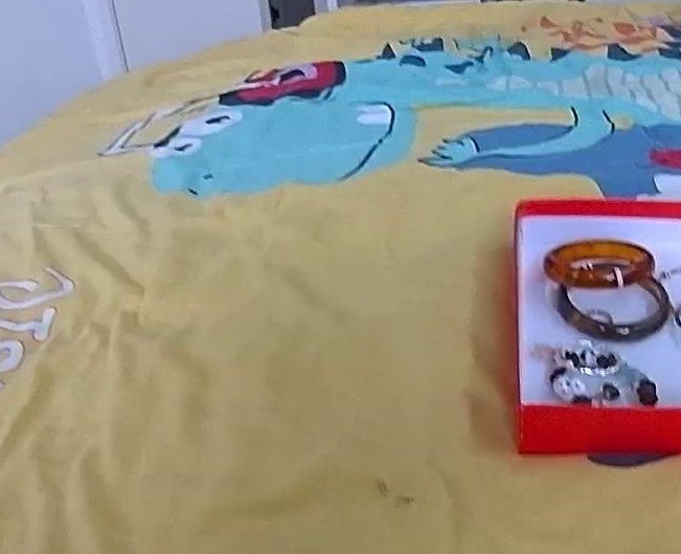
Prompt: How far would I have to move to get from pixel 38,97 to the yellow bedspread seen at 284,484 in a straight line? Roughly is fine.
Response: I get 90 inches.

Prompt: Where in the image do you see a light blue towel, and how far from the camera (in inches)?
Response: This photo doesn't show any light blue towel.

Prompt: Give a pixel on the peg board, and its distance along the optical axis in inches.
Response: The camera can't see the peg board from here.

